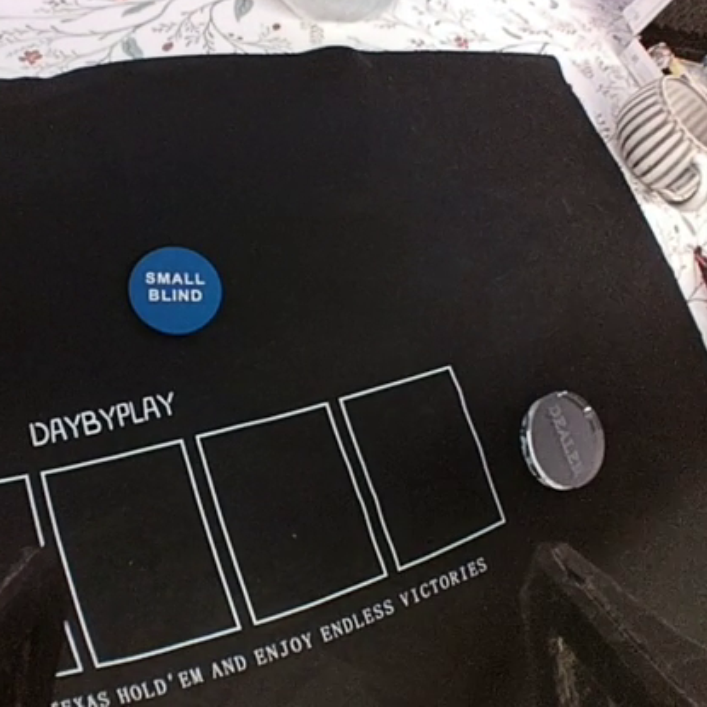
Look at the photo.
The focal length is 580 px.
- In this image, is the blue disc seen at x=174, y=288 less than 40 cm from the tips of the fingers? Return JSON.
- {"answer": true}
